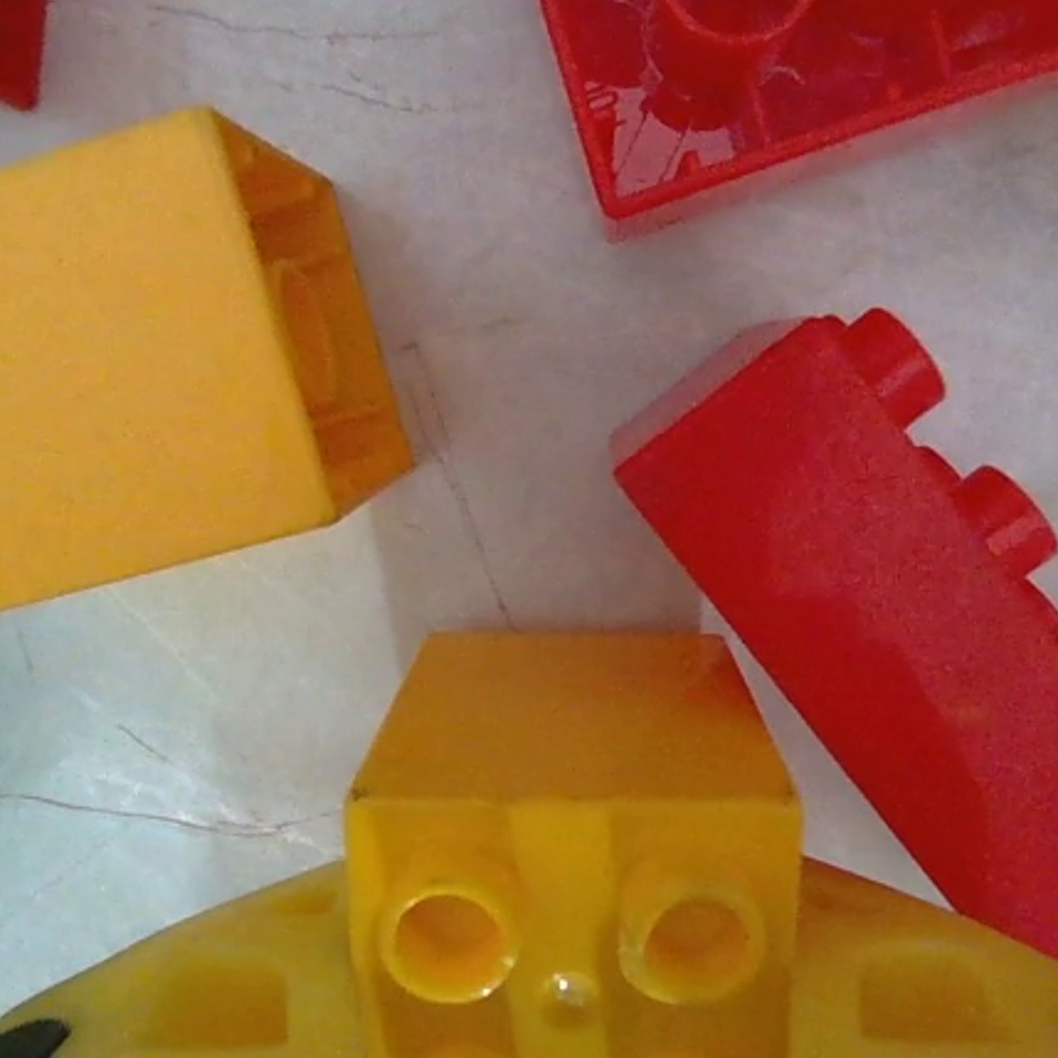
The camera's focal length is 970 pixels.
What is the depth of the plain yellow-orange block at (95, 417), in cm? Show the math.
Real size ~ 3.1 cm
Endpoints: (17, 163), (143, 573)
Size in pixels = sqrt((143 - 17)**2 + (573 - 163)**2) = 429 px
Depth = focal length * real size / size in pixels = 970 * 3.1 / 429 = 7.0 cm
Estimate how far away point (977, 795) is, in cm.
7.9
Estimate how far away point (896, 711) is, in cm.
7.9
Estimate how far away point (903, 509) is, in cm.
7.3
